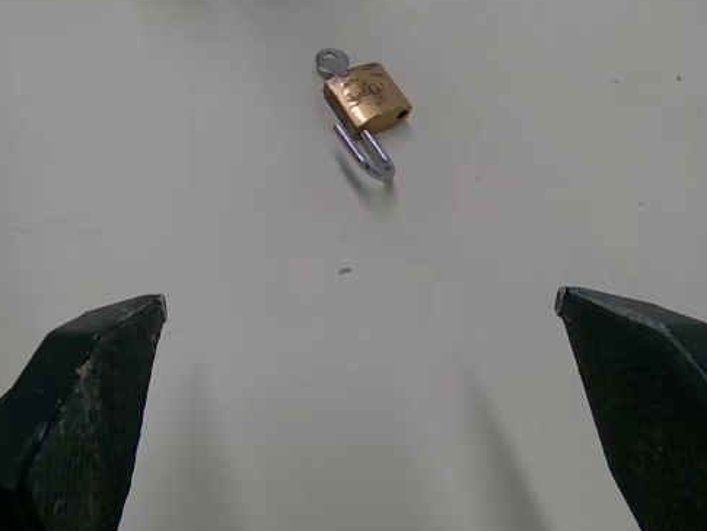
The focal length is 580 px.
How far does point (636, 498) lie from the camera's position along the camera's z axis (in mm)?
83

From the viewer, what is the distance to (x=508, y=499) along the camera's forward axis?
16.2 centimetres

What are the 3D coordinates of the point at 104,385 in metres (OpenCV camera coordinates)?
(-0.033, 0.016, 0.073)

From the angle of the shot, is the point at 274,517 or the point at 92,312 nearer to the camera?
the point at 92,312

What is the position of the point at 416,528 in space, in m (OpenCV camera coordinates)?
(0.016, 0.069, 0.153)

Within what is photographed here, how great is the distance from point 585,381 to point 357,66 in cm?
14.1

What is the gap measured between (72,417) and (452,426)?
0.406 feet

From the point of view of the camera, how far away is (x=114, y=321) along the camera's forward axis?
7.9 cm

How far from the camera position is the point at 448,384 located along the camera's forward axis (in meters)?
0.172

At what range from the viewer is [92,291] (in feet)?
0.514

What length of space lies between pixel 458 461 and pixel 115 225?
12.1 cm

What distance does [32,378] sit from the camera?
0.214 feet

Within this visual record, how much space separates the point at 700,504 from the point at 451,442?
0.327 ft

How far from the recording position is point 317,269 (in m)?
0.180

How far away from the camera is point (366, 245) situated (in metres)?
0.187

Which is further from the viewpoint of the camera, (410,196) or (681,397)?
(410,196)

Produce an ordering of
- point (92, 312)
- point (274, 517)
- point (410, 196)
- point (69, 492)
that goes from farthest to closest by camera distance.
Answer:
point (410, 196)
point (274, 517)
point (92, 312)
point (69, 492)

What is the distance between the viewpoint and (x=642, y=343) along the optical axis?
0.080m

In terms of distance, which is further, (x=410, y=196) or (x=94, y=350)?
(x=410, y=196)

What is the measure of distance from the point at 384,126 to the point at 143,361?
0.458 ft

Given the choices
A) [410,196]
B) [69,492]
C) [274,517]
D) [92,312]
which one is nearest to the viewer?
[69,492]

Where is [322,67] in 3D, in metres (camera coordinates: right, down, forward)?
(-0.011, -0.073, 0.212)
